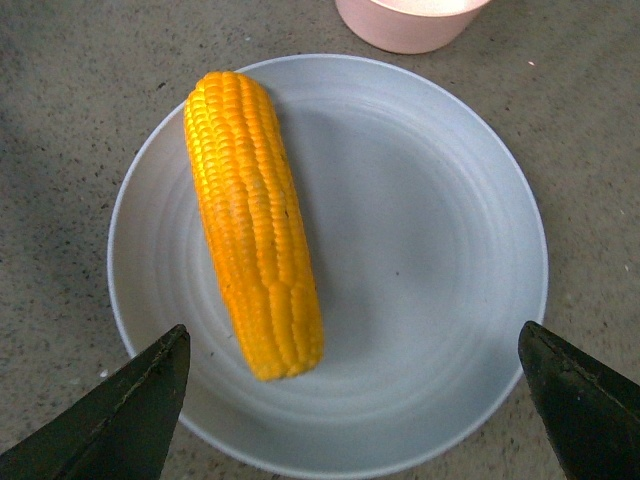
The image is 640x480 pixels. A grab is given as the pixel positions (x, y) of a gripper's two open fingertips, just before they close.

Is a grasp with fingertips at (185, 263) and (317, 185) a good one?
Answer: Yes

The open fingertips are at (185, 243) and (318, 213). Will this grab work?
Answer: Yes

